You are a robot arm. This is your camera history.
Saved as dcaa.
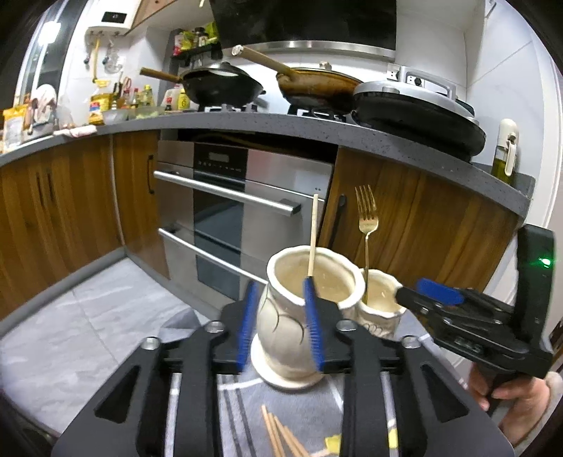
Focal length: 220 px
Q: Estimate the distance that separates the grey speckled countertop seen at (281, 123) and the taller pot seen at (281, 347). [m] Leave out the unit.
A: 0.385
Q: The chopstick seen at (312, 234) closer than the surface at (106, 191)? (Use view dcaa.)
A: Yep
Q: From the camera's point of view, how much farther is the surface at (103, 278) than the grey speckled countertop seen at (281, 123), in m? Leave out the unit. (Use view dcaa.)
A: 0.492
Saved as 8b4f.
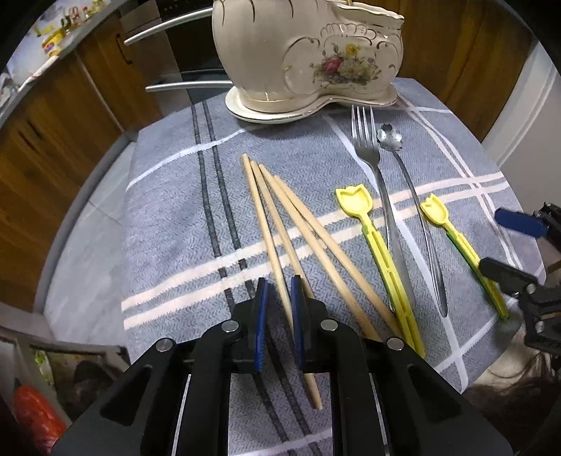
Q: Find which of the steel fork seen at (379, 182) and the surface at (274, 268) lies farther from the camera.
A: steel fork seen at (379, 182)
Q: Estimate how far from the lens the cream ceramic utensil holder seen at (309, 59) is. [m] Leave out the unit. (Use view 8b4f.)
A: 0.118
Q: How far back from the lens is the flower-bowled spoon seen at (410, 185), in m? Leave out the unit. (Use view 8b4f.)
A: 0.154
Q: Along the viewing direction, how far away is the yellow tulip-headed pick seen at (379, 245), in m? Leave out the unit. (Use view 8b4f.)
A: 0.127
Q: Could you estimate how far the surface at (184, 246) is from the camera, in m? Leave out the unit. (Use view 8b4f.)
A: 0.141
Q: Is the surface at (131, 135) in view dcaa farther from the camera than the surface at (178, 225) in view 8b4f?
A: Yep
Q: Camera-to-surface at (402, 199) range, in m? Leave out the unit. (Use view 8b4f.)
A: 0.149
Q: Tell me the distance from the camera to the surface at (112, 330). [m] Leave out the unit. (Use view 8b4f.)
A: 0.569
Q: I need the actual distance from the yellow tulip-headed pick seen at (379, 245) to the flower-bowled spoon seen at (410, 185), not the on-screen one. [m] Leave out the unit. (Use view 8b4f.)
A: 0.071
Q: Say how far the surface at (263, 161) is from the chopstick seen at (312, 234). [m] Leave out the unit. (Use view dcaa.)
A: 0.316
